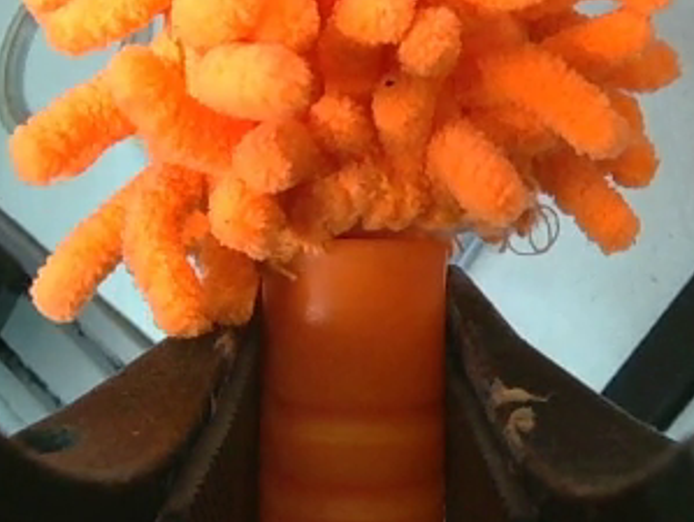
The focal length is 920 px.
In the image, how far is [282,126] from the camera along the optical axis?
101 millimetres

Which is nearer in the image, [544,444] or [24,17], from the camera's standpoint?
[544,444]

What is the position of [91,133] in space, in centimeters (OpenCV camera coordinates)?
(-3.0, -1.5, 11.0)

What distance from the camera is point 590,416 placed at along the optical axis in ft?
0.28

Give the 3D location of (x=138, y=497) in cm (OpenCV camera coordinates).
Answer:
(-1.2, 1.4, 5.5)

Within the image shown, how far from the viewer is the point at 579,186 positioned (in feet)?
0.40

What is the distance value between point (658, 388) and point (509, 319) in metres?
0.05

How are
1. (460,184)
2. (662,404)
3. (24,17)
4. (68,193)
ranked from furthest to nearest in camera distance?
(24,17) → (68,193) → (662,404) → (460,184)

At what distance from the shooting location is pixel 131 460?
0.07 metres

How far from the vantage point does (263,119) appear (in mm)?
96

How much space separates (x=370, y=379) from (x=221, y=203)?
0.03m

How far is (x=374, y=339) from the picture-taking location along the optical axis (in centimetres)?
11.0

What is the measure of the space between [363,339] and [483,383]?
0.77 inches

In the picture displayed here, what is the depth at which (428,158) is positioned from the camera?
0.353ft

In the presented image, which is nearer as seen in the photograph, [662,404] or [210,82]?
[210,82]

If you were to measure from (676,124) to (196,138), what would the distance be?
0.694 ft

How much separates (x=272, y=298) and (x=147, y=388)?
0.03 metres

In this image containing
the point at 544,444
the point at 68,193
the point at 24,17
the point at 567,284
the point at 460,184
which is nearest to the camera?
the point at 544,444

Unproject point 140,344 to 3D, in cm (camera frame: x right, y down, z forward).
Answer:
(-8.3, 3.3, 37.7)

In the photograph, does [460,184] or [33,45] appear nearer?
[460,184]

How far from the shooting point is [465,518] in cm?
9.2

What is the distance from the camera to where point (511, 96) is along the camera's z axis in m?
0.10

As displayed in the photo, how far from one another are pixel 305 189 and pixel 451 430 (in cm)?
3.2
